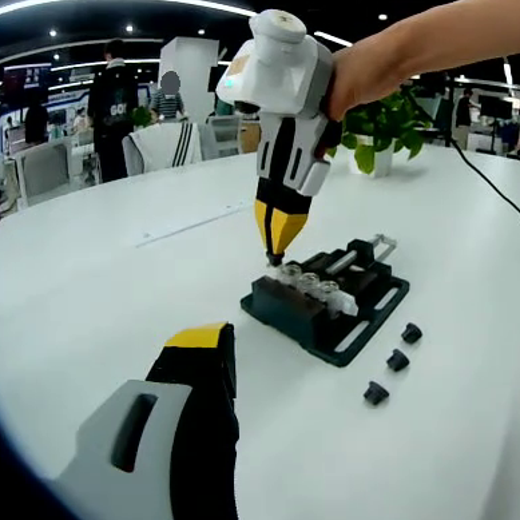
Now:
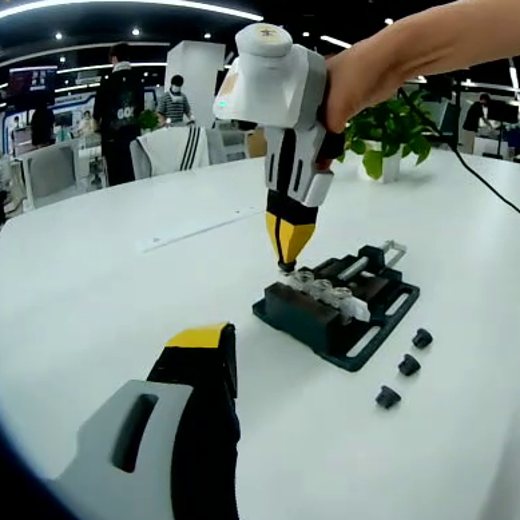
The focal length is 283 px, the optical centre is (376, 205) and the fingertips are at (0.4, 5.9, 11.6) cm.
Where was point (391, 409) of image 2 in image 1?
[379, 406]
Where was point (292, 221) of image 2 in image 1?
[286, 210]
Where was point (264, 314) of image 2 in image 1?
[251, 309]
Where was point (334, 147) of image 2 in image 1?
[335, 136]
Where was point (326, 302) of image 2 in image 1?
[313, 296]
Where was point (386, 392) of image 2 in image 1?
[374, 388]
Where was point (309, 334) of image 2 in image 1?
[296, 329]
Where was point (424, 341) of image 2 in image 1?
[413, 336]
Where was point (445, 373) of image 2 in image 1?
[436, 369]
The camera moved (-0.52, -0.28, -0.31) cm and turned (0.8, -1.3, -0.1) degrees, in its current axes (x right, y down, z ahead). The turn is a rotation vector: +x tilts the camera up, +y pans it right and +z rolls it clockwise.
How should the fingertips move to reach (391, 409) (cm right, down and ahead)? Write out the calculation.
Same point in image 1: (379, 406)
Lens distortion: too large to triangulate
Depth by eye ≈ 18.0 cm
Right of the camera ≈ 1.1 cm
Down from the camera ≈ 16.1 cm
From the fingertips = (right, down, depth) - fingertips = (1.1, 16.1, 18.0) - (0.4, 5.9, 11.6) = (0.7, 10.2, 6.4) cm
Between the fingers? no
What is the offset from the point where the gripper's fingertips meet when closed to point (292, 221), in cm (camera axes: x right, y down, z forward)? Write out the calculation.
Same point in image 1: (286, 210)
Lens distortion: small
With the camera's turn undone = (286, 210) rotated by (-0.8, 1.3, 0.1) degrees = (293, 214)
Shift in y = 214 - 221 = -7 px, too small to triangulate
Depth by eye ≈ 24.6 cm
Right of the camera ≈ -7.6 cm
Down from the camera ≈ 1.4 cm
From the fingertips = (right, down, depth) - fingertips = (-7.6, 1.4, 24.6) - (0.4, 5.9, 11.6) = (-8.0, -4.5, 13.0) cm
Between the fingers? no
